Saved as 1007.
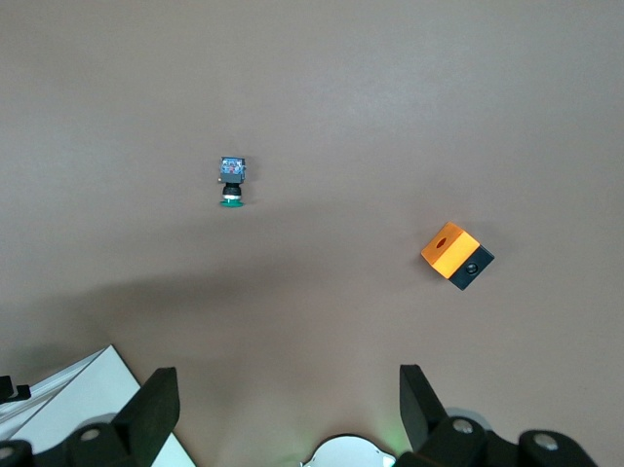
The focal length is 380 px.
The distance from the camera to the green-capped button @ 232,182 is 600 millimeters.
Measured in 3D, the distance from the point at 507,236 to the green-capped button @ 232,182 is 466 millimeters.
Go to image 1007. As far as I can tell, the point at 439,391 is 712 millimeters from the camera.
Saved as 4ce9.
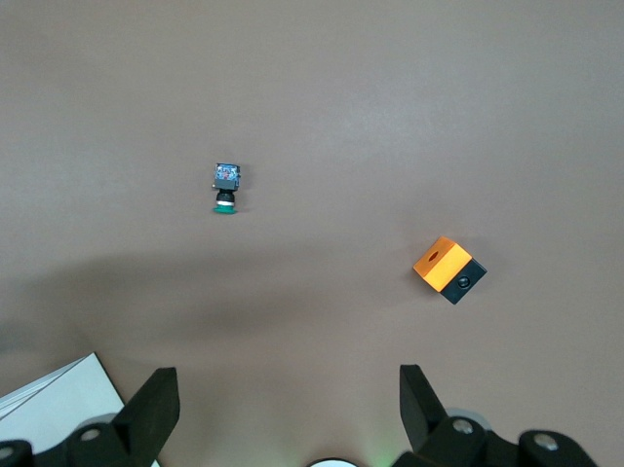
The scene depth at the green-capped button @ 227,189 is 604 millimeters.
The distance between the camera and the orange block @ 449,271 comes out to 559 millimeters.
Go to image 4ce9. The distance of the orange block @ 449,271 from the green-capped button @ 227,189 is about 364 millimeters.
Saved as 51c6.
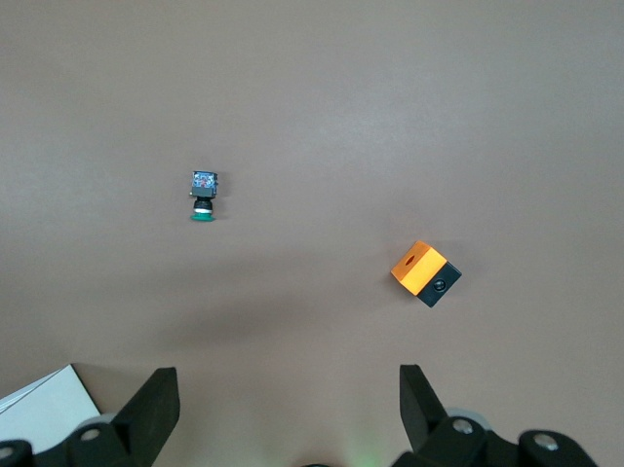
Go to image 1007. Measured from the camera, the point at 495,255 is 644 millimeters away.
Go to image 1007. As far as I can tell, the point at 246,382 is 716 millimeters from the camera.
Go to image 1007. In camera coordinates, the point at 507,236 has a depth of 635 millimeters.
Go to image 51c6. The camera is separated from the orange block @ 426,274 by 568 millimeters.
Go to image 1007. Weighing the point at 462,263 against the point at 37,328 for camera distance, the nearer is the point at 462,263.
